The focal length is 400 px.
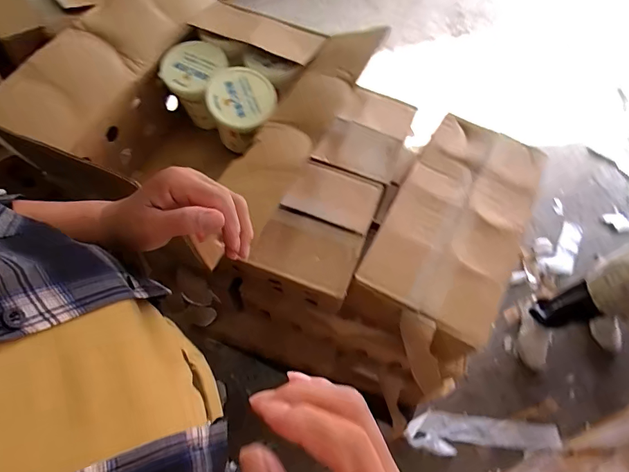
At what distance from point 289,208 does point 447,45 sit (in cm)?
192.9

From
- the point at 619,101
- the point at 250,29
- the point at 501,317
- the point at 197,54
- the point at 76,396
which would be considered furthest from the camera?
the point at 619,101

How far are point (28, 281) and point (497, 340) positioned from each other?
155.0cm

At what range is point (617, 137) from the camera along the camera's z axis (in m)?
1.942

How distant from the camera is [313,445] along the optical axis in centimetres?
18.2

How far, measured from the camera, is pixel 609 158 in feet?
6.278

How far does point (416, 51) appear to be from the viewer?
2202mm

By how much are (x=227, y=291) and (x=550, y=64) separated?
86.89 inches

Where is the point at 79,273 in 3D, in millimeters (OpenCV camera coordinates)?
(-160, 26, 271)

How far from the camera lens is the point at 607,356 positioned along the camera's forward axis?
1.427m

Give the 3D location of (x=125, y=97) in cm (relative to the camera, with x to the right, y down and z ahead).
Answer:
(-34.3, -25.2, 72.4)

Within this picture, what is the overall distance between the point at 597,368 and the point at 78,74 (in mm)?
1747

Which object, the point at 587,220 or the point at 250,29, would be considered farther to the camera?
the point at 587,220

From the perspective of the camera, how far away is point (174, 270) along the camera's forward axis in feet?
2.726

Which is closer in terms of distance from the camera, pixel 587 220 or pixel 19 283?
pixel 19 283

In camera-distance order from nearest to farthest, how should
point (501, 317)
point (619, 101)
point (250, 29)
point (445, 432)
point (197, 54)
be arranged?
point (197, 54)
point (250, 29)
point (445, 432)
point (501, 317)
point (619, 101)

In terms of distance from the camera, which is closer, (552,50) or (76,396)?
(76,396)

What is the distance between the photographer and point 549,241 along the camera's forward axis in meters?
1.650

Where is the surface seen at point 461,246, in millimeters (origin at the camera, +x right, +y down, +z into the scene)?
(282, 20, 763)

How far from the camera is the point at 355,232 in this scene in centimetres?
74.4

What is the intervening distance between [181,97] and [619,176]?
1.962m

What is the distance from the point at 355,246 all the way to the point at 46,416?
0.563 meters

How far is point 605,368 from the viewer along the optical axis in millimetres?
1414
